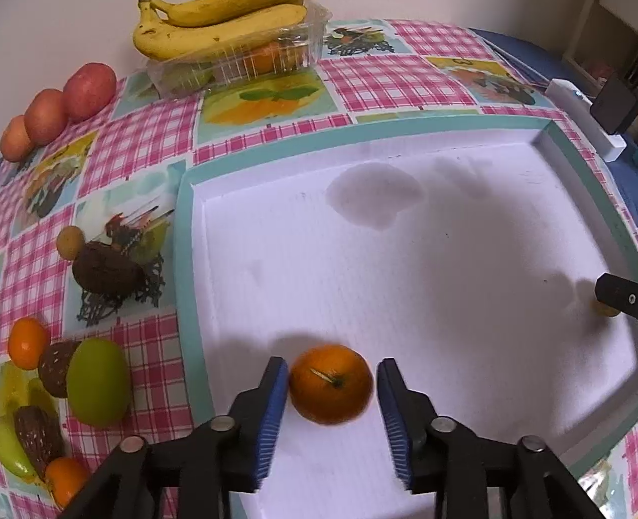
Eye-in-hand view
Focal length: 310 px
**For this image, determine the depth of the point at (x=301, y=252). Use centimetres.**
17.2 cm.

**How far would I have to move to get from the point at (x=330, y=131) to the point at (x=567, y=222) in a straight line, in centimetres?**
18.5 cm.

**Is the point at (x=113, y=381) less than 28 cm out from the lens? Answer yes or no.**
Yes.

